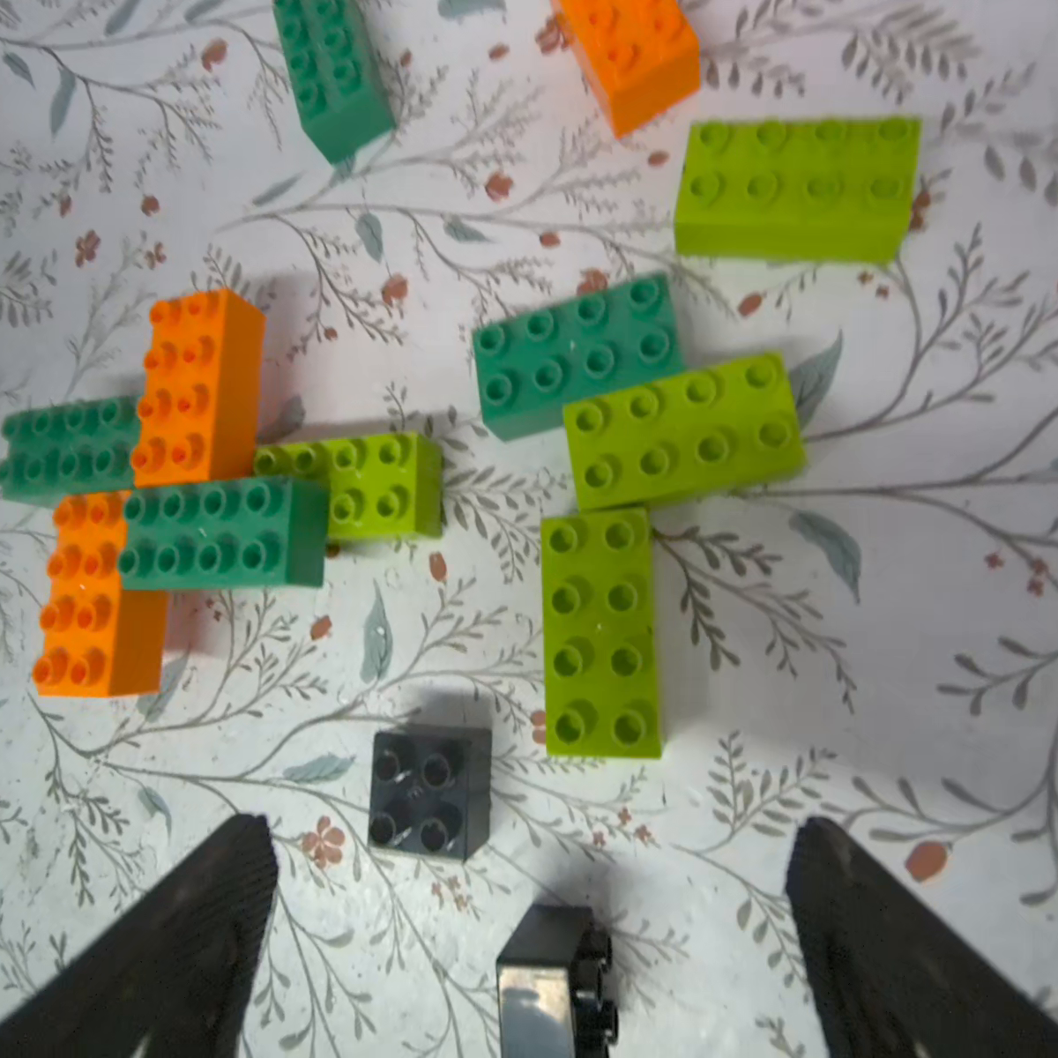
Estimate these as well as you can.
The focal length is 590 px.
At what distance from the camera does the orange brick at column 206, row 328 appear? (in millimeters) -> 205
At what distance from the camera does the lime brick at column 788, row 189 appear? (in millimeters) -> 172
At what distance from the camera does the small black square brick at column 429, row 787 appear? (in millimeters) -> 169
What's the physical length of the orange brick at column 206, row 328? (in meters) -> 0.061
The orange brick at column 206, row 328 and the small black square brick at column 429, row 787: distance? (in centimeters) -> 16.1
